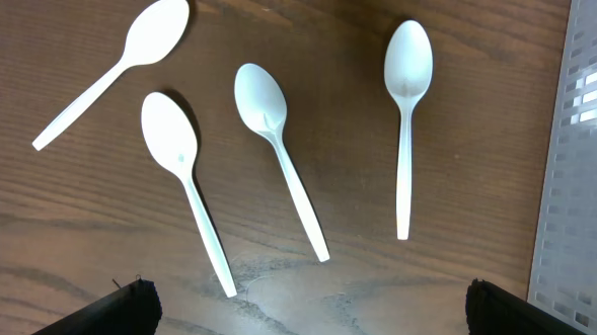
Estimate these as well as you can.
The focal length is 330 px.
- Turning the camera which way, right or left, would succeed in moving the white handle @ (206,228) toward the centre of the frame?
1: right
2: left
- 2
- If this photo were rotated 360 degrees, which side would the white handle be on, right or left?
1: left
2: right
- 1
